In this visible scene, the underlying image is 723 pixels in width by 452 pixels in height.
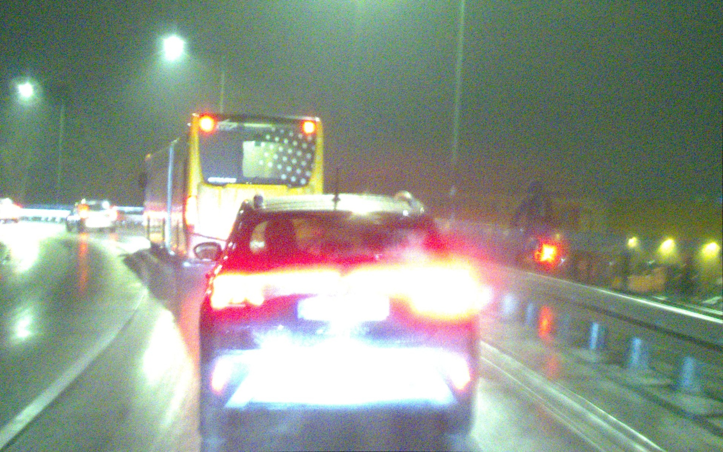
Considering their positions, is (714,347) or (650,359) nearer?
(714,347)

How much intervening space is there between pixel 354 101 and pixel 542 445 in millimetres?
2310

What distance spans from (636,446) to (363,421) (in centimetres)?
190

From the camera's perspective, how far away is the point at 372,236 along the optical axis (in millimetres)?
7124

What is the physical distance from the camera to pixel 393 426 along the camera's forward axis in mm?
7027

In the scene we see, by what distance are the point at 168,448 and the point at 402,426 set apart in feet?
4.98

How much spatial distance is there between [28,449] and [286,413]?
173 centimetres

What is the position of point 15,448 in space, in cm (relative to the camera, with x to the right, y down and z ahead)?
(-209, 137, 786)

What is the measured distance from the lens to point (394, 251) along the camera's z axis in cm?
713

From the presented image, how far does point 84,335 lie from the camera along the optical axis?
553 inches

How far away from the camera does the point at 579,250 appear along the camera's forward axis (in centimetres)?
2053

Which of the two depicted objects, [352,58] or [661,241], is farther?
[661,241]

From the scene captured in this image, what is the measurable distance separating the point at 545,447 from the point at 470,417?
0.95m

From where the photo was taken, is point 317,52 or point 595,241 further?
point 595,241

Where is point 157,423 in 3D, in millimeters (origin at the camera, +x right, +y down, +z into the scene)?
(-1311, 1311, 8416)

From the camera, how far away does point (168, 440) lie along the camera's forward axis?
22.9 feet

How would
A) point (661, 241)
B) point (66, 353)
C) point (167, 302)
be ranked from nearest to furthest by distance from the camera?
1. point (167, 302)
2. point (66, 353)
3. point (661, 241)

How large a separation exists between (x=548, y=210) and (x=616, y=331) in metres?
8.66

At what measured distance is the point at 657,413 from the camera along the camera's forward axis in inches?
345

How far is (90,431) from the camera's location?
8.36 metres

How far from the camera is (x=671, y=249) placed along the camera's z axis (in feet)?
60.4

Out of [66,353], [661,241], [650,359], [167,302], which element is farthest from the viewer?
[661,241]

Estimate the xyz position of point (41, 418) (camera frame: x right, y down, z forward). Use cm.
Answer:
(-217, 134, 885)
